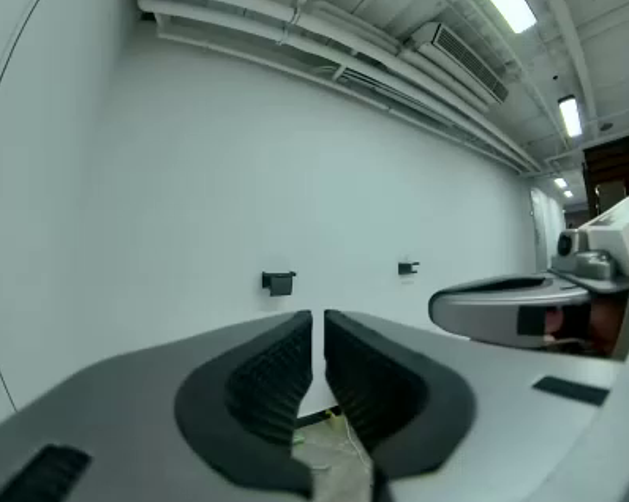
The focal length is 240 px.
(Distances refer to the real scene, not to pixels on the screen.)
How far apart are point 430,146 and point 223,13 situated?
220.9cm

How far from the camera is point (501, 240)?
2.917 metres

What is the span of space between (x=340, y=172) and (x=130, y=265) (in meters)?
1.444

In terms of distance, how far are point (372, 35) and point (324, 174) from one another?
1.079 metres

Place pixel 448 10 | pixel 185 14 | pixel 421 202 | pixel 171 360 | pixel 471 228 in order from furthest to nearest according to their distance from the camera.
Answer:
pixel 471 228 > pixel 421 202 > pixel 448 10 > pixel 185 14 > pixel 171 360

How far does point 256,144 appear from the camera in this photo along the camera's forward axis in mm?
1364

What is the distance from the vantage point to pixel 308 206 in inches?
60.63

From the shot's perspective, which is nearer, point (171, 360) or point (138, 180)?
point (171, 360)

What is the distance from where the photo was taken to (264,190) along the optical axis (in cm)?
140.3

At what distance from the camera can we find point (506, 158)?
2903 mm

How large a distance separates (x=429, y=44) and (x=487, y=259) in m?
2.580

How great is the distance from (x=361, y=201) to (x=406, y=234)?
550 mm

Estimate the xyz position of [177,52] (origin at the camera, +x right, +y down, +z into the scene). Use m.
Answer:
(-0.917, -1.236, 1.076)

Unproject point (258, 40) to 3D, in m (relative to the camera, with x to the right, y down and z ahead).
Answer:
(-0.437, -1.545, 1.309)

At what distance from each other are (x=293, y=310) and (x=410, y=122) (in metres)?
2.030

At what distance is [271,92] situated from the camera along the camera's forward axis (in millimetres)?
1386

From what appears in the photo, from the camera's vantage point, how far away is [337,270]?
1.649 meters

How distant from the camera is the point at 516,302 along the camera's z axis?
0.396 ft

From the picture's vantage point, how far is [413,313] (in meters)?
2.005

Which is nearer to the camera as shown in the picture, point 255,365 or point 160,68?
point 255,365

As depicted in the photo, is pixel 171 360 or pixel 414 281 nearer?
pixel 171 360

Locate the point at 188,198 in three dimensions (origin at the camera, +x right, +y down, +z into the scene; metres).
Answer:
(-0.698, -0.270, 1.208)

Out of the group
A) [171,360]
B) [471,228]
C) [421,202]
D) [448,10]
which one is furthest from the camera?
[471,228]
